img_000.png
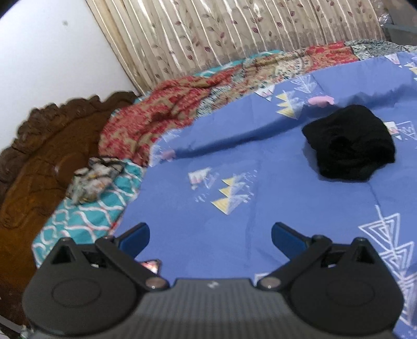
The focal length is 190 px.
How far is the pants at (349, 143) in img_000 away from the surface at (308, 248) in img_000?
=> 339 mm
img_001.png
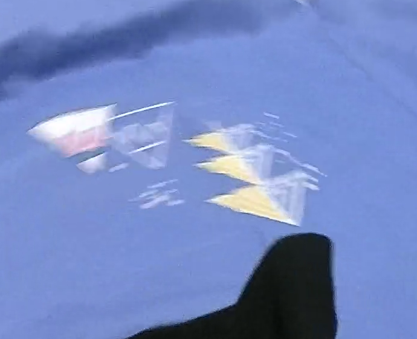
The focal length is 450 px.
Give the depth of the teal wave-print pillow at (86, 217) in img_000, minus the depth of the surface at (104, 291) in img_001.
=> 234 mm
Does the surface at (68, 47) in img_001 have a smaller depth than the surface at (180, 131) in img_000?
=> yep
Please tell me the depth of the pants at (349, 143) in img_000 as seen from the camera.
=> 311 mm
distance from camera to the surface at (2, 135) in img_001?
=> 439 mm
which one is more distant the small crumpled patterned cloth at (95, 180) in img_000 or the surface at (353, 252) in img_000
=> the small crumpled patterned cloth at (95, 180) in img_000
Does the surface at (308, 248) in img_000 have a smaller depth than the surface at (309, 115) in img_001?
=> yep
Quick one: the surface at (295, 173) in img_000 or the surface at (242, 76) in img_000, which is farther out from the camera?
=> the surface at (242, 76) in img_000
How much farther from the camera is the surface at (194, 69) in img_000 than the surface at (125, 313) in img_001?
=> 914 mm
